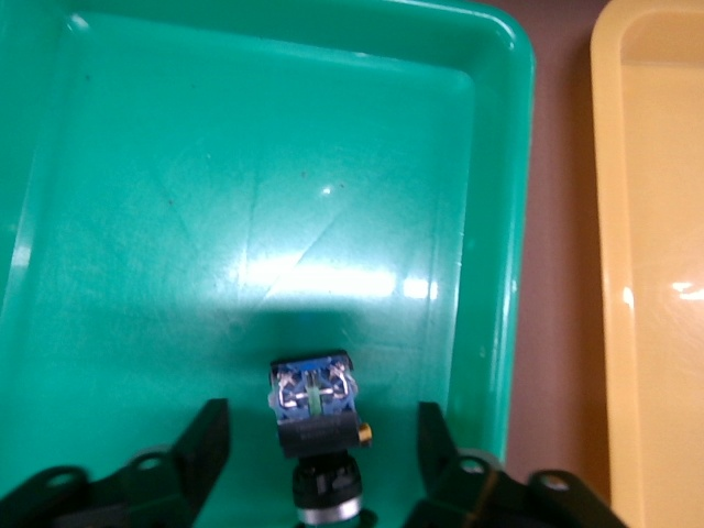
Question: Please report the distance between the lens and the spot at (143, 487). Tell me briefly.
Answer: 103 millimeters.

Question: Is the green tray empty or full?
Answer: The green tray looks empty, apart from the gripper parts in front of it.

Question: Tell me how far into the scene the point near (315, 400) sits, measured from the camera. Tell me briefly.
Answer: It's about 175 millimeters away.

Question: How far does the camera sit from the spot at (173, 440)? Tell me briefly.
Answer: About 195 millimeters.

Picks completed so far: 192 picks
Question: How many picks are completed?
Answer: 192 picks

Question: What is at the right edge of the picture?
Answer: It is a yellow-orange plastic tray, only partly in view.

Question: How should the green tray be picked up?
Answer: Grip it by the raised rim.

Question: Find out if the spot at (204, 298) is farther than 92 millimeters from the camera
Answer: yes

